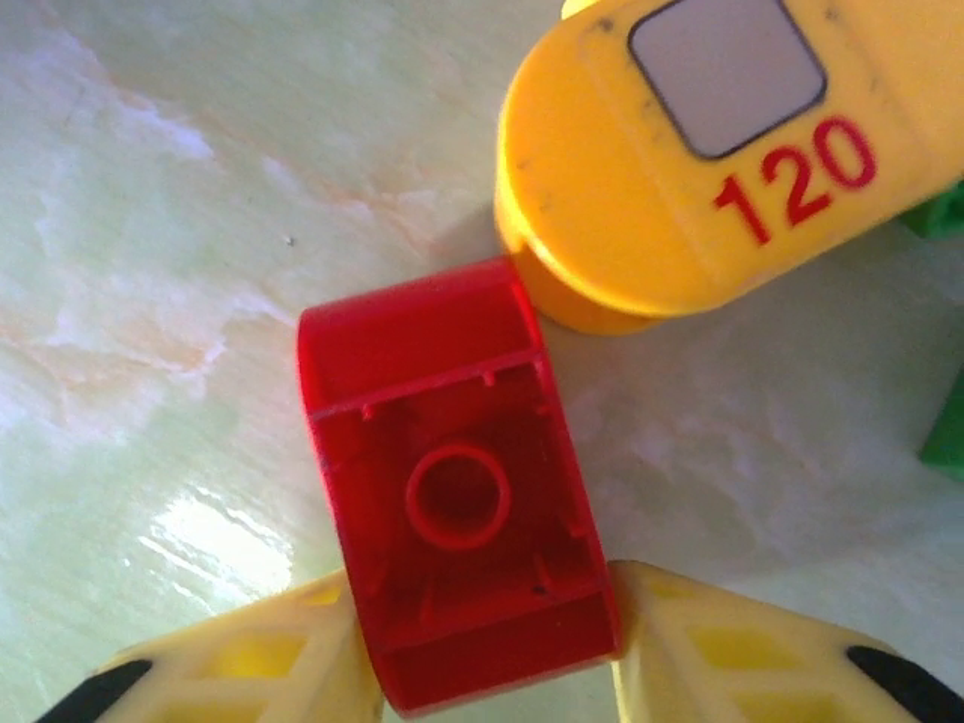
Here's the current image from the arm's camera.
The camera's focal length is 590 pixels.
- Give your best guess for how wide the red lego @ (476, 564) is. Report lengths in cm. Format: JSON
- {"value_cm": 3.0}
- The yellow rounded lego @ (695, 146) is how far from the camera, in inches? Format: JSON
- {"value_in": 2.6}
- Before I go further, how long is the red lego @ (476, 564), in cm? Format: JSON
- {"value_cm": 5.5}
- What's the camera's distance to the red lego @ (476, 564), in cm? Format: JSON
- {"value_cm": 7.8}
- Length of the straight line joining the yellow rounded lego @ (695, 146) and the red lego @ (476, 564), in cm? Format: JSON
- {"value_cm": 5.8}
